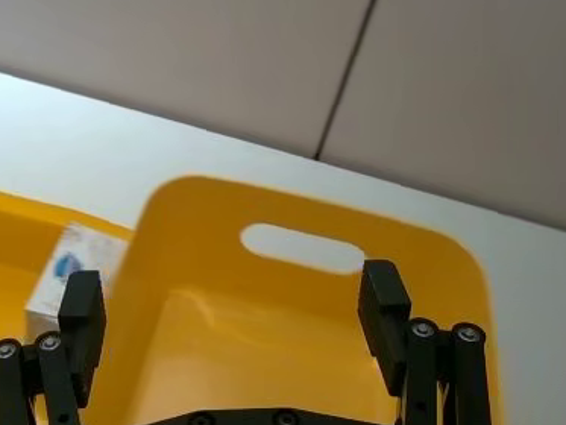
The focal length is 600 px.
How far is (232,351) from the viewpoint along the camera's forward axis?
409 mm

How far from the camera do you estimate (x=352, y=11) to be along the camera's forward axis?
17.18 inches

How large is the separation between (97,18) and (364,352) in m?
0.339

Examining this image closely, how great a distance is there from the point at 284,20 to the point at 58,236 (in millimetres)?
230

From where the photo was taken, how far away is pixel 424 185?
1.819 ft

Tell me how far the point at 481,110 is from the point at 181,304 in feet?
0.894

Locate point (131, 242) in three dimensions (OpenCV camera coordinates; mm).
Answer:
(-82, 16, 316)

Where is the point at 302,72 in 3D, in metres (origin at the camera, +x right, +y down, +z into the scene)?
(0.015, -0.112, 0.485)

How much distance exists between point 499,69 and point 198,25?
227mm

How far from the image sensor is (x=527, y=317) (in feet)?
1.623

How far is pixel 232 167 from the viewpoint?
1.713 ft

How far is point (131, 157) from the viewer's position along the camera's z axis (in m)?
0.504

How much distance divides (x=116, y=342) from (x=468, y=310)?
202 mm

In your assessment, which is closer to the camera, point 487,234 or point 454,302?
point 454,302

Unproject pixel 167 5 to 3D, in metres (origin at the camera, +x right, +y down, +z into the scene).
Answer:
(-0.090, -0.162, 0.461)

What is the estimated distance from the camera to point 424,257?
370 millimetres

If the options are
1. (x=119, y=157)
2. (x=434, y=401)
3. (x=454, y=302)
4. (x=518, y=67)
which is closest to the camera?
(x=434, y=401)

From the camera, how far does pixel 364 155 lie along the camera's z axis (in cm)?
54.0

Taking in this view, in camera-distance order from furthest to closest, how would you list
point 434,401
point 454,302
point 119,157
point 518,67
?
point 119,157, point 518,67, point 454,302, point 434,401

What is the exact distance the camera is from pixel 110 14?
0.476 meters

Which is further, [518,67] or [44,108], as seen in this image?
[44,108]

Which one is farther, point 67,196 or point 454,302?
point 67,196

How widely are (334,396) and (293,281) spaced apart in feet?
0.273
